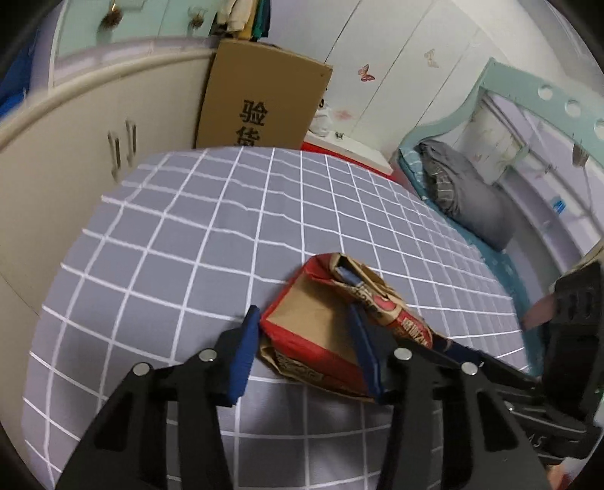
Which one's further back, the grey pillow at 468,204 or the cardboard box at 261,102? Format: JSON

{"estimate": "grey pillow"}

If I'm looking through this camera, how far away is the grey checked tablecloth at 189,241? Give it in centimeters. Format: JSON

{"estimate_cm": 14.9}

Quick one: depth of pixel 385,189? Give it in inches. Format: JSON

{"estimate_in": 12.9}

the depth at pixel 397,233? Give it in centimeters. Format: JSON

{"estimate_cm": 25.8}

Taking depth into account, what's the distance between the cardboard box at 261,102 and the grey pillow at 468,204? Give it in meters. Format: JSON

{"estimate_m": 1.230}

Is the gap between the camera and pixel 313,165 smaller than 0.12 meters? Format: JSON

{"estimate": false}

